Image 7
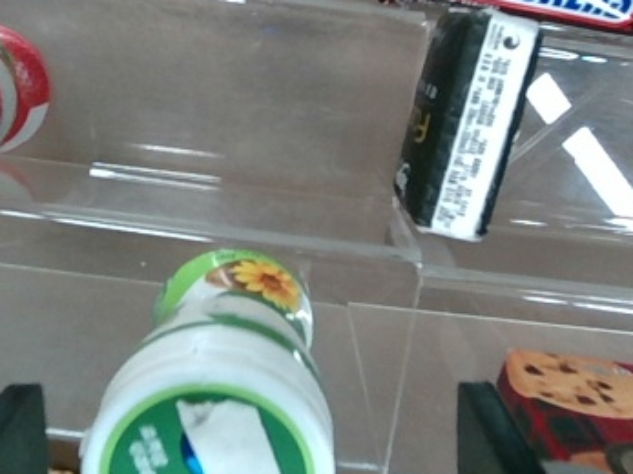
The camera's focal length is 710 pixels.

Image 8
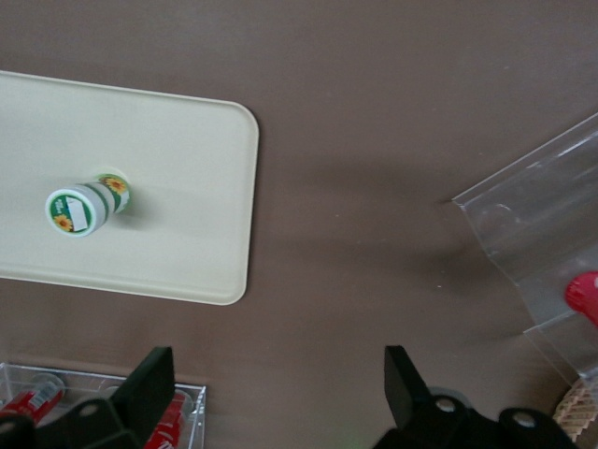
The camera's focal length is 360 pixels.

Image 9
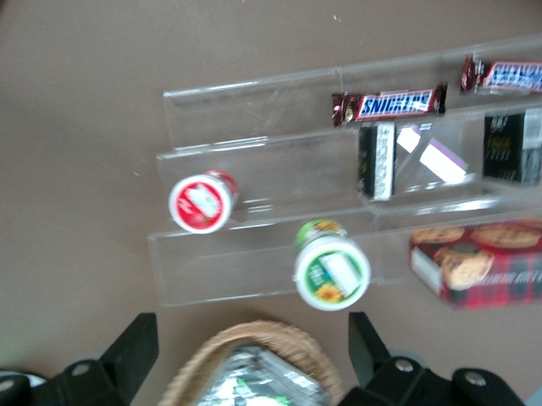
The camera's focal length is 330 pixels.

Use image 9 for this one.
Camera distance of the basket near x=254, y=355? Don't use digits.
forty-four centimetres
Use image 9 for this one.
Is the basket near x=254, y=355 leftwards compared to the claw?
yep
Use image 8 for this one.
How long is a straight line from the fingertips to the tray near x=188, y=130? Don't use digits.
thirty-four centimetres
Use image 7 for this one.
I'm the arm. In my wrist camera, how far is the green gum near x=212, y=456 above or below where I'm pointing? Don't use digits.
one centimetre down
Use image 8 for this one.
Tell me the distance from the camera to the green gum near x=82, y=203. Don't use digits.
thirty-seven centimetres
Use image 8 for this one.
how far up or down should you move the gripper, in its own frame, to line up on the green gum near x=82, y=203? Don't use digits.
five centimetres up
